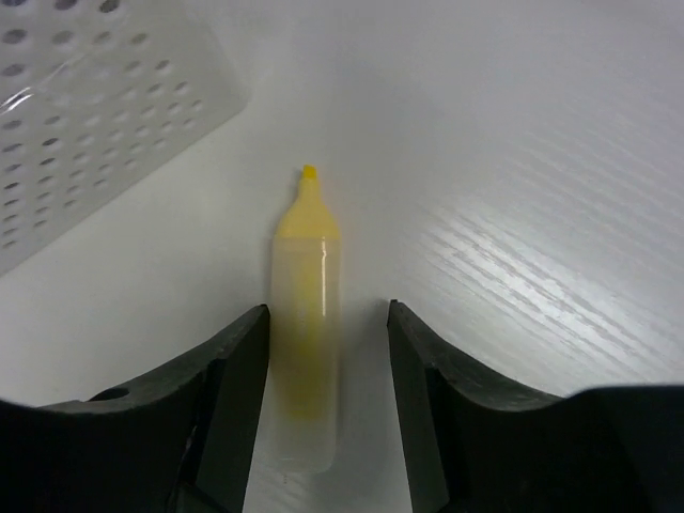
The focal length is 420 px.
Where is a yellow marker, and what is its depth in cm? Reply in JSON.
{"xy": [305, 277], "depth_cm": 14.5}
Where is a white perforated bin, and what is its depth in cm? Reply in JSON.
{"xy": [112, 84], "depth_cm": 10.8}
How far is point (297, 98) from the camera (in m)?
0.16
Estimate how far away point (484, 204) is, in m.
0.15
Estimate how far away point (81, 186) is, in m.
0.14
